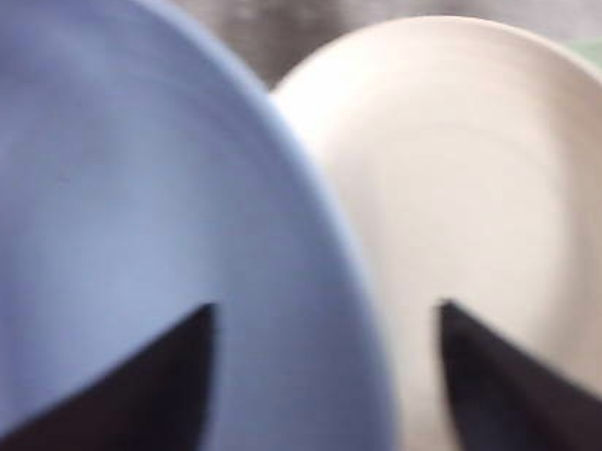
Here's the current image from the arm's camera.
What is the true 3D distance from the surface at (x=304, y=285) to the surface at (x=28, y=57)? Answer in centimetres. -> around 10.0cm
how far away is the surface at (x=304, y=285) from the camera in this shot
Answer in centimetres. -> around 15.9cm
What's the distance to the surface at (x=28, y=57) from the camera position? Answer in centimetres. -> around 18.4cm
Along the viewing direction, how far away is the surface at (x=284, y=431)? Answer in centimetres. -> around 15.9cm
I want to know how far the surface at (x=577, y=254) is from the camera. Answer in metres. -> around 0.240m
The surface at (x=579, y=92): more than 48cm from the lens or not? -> no
